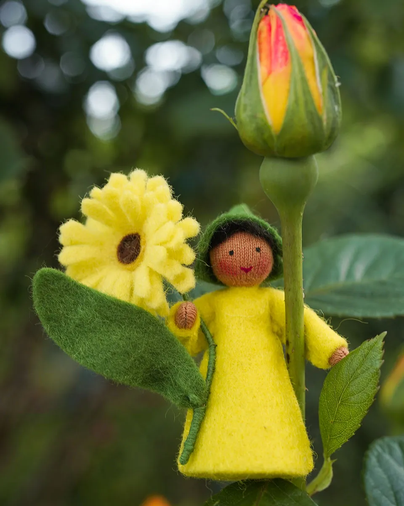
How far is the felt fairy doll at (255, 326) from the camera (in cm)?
31.9
